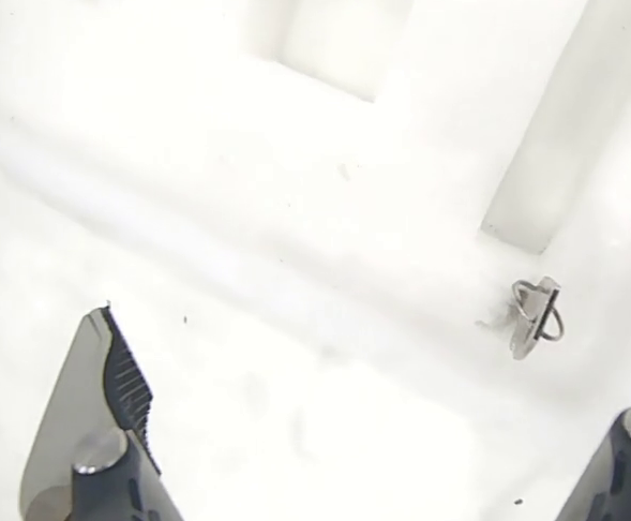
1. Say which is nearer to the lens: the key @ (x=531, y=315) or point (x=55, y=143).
key @ (x=531, y=315)
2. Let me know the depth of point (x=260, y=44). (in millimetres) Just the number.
176
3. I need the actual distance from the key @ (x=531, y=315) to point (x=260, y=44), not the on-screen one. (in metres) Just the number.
0.126
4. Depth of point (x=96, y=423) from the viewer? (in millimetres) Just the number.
100
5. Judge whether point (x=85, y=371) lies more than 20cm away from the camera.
nope
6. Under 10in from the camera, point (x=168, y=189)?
yep
